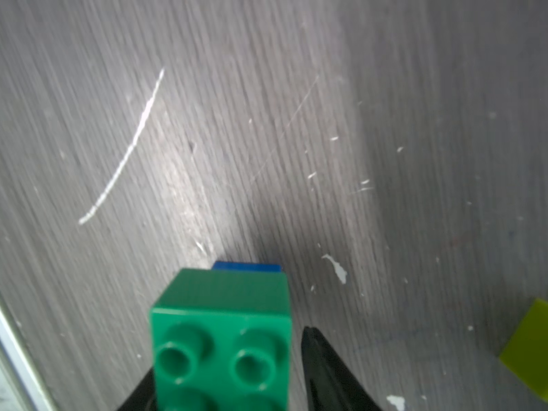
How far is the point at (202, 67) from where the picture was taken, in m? 0.091 metres
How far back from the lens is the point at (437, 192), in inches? 3.9 inches
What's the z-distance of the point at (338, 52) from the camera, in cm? 9.0 centimetres
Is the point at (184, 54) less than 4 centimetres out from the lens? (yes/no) no
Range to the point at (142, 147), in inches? 3.8 inches
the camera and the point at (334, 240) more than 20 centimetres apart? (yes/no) no
